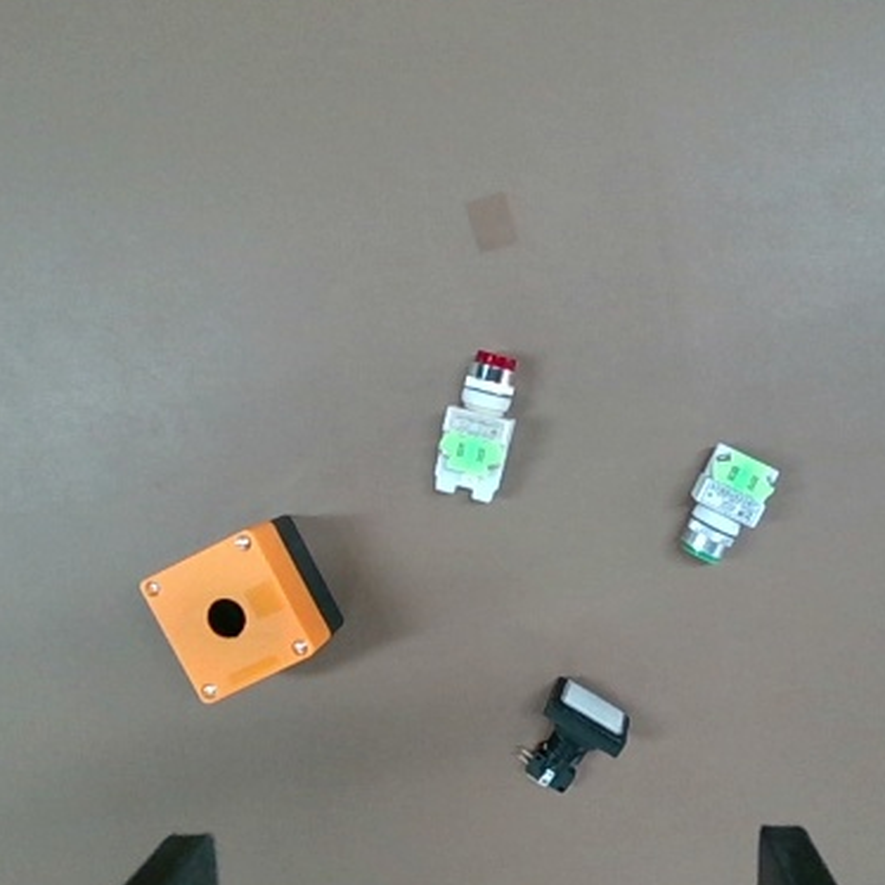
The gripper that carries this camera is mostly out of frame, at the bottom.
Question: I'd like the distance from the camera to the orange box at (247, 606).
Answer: ~49.4 centimeters

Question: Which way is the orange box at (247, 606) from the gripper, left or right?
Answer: Left

